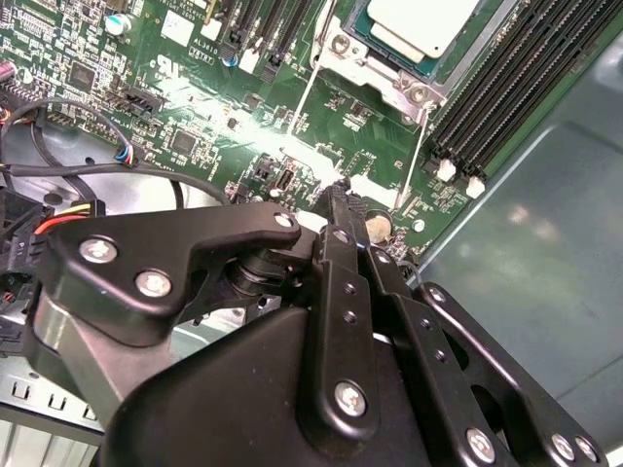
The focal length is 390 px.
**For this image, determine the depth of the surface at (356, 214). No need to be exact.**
~0.16 metres

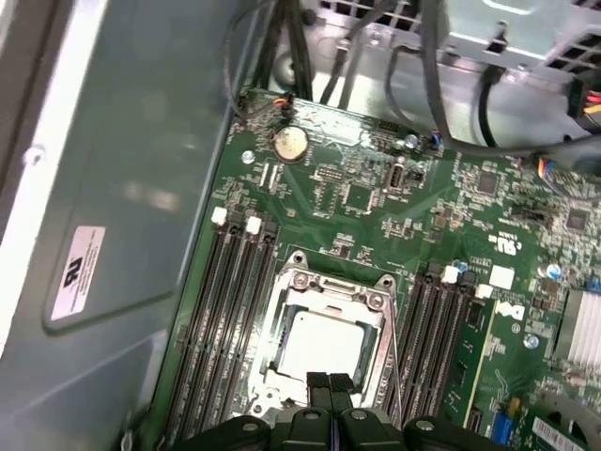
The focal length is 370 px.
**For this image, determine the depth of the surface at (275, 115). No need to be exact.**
~0.23 metres

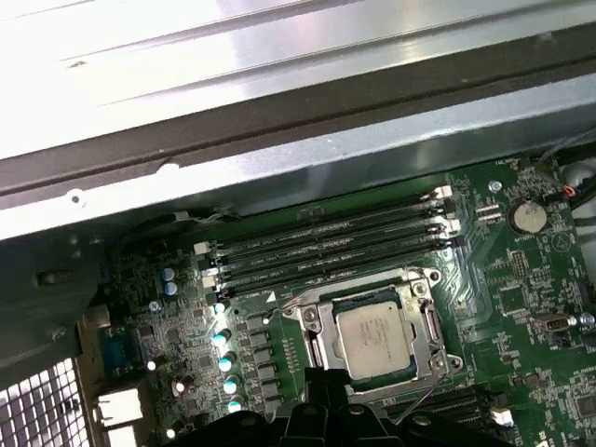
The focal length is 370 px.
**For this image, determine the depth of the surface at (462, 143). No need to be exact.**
~0.16 metres

